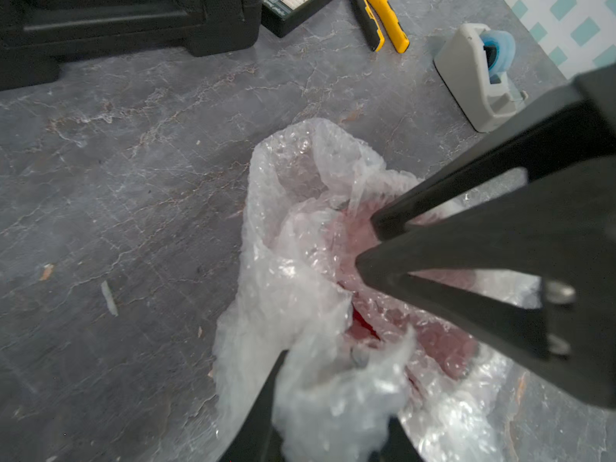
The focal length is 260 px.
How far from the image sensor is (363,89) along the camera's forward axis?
0.28m

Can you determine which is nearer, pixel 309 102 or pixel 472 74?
pixel 309 102

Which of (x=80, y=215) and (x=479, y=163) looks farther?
(x=80, y=215)

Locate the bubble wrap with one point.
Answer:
[297,248]

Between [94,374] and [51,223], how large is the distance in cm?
8.7

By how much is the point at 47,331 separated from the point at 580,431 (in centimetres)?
38.8

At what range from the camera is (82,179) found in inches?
6.77

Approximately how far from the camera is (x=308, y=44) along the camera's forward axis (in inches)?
10.70

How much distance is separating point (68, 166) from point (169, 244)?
79 mm

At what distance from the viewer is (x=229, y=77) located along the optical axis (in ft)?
0.75

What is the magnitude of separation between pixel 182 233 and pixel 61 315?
7.2cm

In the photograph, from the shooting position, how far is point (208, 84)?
0.725 ft

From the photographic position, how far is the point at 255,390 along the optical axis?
4.06 inches

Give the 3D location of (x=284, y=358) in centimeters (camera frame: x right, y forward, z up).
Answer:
(-0.8, 8.8, -4.0)

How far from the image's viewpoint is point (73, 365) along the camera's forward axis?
14.4 cm

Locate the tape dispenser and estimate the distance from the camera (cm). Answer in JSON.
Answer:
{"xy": [472, 75], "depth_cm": 29.7}

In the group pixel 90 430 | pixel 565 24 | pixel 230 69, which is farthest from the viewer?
pixel 565 24

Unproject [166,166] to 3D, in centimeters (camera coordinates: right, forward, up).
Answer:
(-10.1, 19.0, 4.3)

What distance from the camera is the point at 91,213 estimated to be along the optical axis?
168 mm
